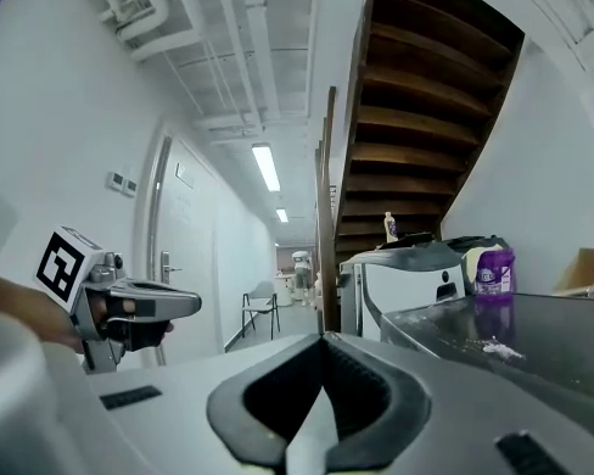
How far is point [415, 337] from where the picture was taken? Answer in meters.

0.31 meters

What's the range from the camera to point [261, 105]? Answer in meters.

1.45 meters

Need to know the nearer one: point [326, 216] or point [452, 347].

point [452, 347]

Tell me the distance from the camera to point [261, 107]. Answer in meters.

1.47 meters

What distance is point [179, 238] from the camera at? Answer in meters.

1.39 meters

Depth estimate for point [265, 325], please. Answer in meters.

2.93 meters

How far off is point [261, 107] from point [179, 238]? Answer in meters.

1.30 meters

I need the actual distance from point [326, 216] to point [452, 347], not the on-screen one. Answer in meters.

1.73 meters

